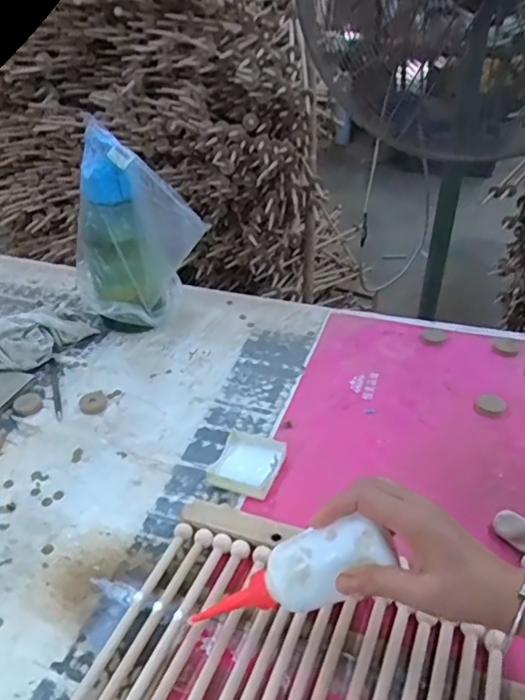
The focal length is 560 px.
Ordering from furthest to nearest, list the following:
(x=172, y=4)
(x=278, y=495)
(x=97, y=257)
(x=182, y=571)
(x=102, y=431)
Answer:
(x=172, y=4)
(x=97, y=257)
(x=102, y=431)
(x=278, y=495)
(x=182, y=571)

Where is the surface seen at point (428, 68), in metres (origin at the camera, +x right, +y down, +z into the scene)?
(0.312, -0.530, 1.049)

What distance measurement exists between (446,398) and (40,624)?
525mm

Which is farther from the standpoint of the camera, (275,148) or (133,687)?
(275,148)

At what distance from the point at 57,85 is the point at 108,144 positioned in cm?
81.9

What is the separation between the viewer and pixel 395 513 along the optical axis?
1.352ft

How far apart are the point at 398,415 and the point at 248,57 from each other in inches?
36.23

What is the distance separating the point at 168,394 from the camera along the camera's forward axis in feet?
2.471

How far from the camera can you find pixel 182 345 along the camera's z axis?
846 mm

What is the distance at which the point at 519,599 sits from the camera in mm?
378

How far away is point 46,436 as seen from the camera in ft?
2.267

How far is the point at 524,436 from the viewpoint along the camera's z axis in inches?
26.06

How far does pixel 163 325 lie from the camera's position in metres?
0.859

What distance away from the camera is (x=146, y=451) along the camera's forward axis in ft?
2.178

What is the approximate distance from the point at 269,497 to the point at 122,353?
13.68 inches

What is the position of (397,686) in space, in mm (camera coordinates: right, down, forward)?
(109, 270, 448)

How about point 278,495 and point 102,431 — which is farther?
point 102,431

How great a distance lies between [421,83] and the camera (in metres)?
1.076

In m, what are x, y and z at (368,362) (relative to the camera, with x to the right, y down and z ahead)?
(0.150, 0.018, 0.788)

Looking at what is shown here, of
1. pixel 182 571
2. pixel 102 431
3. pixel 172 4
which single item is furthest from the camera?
pixel 172 4

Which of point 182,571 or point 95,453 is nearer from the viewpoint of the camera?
point 182,571

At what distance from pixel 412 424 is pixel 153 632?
0.385m

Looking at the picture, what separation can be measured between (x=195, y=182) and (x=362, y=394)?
2.512 ft
